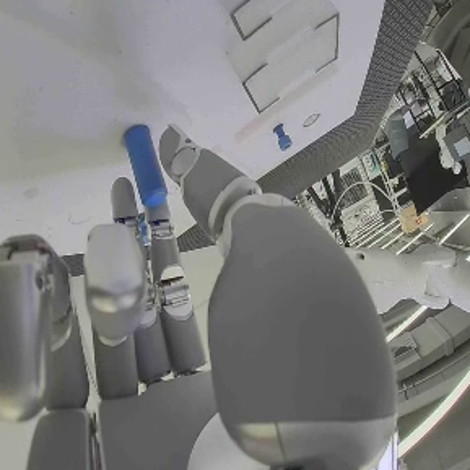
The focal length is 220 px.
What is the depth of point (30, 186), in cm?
12.0
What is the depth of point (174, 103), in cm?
13.1
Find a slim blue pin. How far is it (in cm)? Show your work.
Pixel: (147, 168)
Endpoints: (133, 125), (157, 208)
Size in pixels = √((157 - 133)² + (208 - 125)²) = 86 px
Real size ≈ 4.6 cm
Distance from the camera = focal length × real size / size in pixels = 220 × 4.6 / 86 = 11.8 cm
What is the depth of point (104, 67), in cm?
8.7
